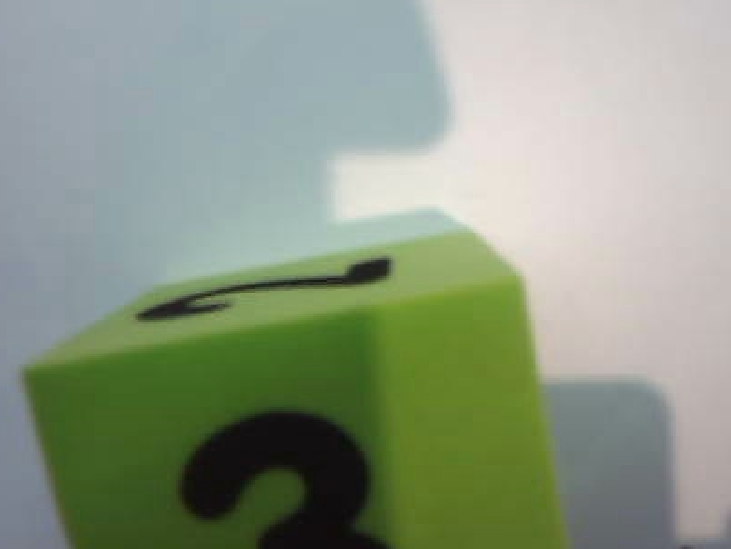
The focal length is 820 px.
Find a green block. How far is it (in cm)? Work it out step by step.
Pixel: (300, 464)
Opposite edges: (69, 536), (550, 449)
Apparent size = sqrt((550 - 69)^2 + (536 - 449)^2) = 489 px
Physical size: about 4.7 cm
Depth = focal length * physical size / apparent size = 820 * 4.7 / 489 = 7.9 cm
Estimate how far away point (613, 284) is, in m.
0.134
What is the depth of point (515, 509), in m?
0.083
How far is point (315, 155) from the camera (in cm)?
12.6
